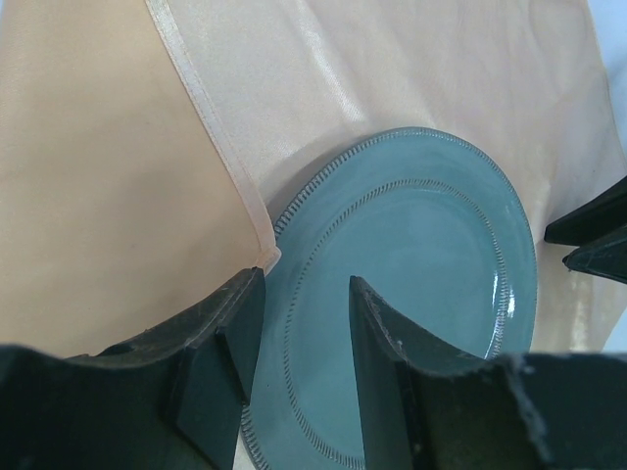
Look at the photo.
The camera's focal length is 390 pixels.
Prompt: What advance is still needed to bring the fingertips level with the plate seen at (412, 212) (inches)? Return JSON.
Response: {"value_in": 2.6}

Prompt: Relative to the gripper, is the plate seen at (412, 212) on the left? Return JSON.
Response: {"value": false}

